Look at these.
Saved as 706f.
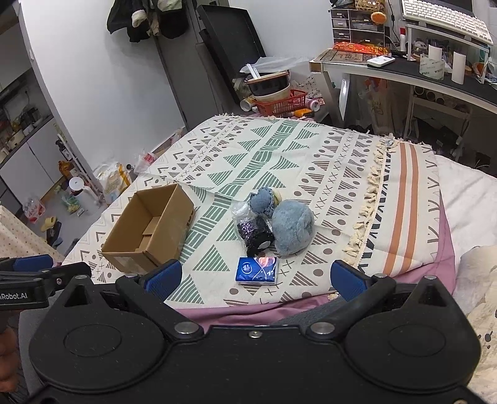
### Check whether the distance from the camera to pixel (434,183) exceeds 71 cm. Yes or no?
no

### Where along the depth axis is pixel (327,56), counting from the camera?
approx. 63.2 cm

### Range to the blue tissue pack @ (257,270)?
approx. 39.8 cm

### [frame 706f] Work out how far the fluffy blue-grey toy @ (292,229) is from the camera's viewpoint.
approx. 38.7 cm

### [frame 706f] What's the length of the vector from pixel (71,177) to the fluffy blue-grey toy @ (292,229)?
approx. 213.9 cm

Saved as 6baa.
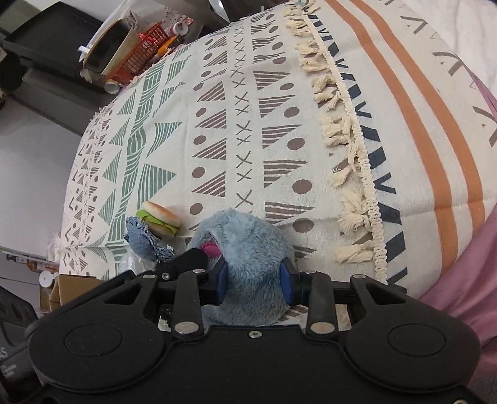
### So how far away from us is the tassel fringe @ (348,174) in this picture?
approx. 18.6 cm

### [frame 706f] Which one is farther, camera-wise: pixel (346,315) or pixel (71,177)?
pixel (71,177)

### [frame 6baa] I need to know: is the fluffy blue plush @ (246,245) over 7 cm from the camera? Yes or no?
yes

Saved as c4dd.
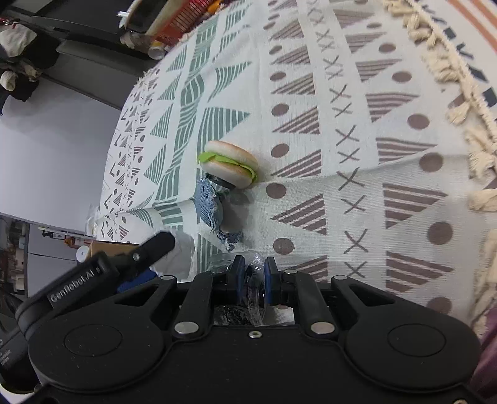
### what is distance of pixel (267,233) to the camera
approx. 19.2 cm

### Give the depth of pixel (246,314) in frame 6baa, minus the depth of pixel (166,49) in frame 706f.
-125.9 cm

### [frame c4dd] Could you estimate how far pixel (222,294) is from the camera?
approx. 9.0 cm

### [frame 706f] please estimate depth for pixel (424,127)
approx. 83.7 cm

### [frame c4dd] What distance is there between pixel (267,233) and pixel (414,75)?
approx. 18.7 cm

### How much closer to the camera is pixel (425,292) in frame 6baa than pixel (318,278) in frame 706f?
23.7 cm

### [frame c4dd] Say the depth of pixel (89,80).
approx. 104.7 cm

